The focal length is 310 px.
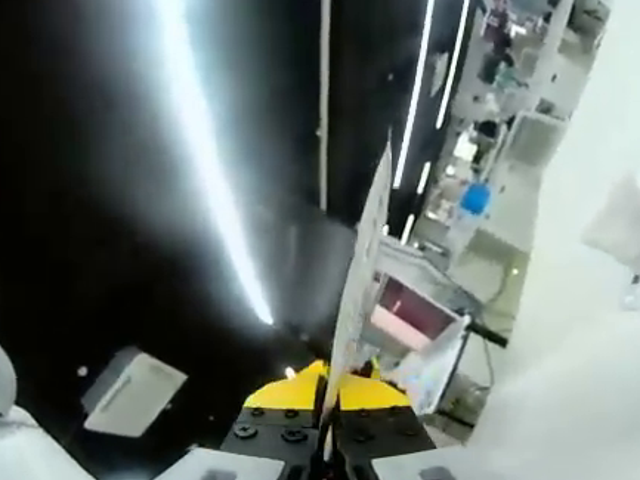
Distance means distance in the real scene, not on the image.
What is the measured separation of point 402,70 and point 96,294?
177.62 inches

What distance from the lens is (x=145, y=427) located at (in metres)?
2.517

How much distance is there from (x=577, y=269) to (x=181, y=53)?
232.5cm

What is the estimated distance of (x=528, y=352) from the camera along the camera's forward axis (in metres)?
0.515

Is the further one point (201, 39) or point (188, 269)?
point (188, 269)

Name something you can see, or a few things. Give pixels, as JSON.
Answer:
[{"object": "pale sachet", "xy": [362, 281]}]

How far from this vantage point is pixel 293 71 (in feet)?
8.494

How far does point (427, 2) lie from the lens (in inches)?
128.05

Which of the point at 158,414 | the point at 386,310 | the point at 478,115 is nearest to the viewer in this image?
the point at 386,310

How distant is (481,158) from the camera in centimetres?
413.6

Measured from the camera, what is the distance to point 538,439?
0.297 m

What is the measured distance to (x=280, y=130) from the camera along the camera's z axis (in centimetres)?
287.4

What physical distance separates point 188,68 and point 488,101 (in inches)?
153.60

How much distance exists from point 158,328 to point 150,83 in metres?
2.127

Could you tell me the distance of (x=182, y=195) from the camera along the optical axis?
2302 millimetres

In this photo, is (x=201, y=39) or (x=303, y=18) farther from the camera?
(x=303, y=18)

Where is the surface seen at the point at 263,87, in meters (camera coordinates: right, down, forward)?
(-0.491, -1.314, 2.456)

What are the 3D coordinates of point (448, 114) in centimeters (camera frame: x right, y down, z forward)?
(198.0, -194.6, 428.2)
